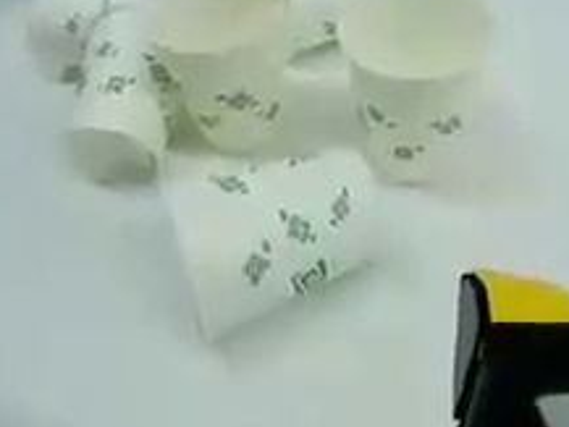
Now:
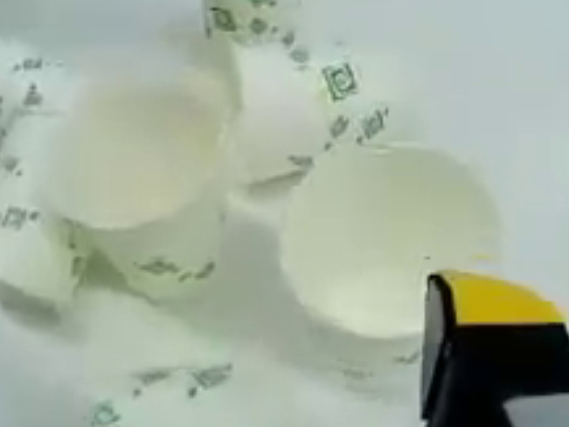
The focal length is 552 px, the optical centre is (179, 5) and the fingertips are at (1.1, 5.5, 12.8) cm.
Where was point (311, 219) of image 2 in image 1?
[359, 22]
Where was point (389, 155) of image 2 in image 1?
out of view
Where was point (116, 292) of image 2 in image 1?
[195, 154]
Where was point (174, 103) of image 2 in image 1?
out of view
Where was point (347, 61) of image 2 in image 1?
out of view
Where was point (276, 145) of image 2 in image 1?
[312, 15]
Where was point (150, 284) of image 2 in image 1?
[229, 129]
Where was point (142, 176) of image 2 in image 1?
[224, 24]
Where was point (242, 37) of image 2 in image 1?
out of view
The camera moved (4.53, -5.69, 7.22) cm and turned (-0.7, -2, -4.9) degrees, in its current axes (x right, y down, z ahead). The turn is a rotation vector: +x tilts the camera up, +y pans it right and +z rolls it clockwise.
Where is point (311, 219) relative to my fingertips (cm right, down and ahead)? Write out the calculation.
Same point in image 1: (359, 22)
Lens distortion: too large to triangulate
Depth ≈ 16.6 cm
Right of the camera ≈ 4.3 cm
Down from the camera ≈ 7.0 cm
Offset = (right, down, depth) − fingertips = (4.3, 7.0, 16.6) − (1.1, 5.5, 12.8) = (3.2, 1.5, 3.8) cm
Would the fingertips close on that exact spot? no
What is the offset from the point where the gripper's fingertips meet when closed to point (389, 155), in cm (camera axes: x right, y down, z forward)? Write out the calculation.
Same point in image 1: out of view, so can't triangulate
Depth ≈ 17.8 cm
Right of the camera ≈ 7.3 cm
Down from the camera ≈ 5.3 cm
Offset = (right, down, depth) − fingertips = (7.3, 5.3, 17.8) − (1.1, 5.5, 12.8) = (6.2, -0.2, 5.0) cm
Would the fingertips close on that exact spot? no
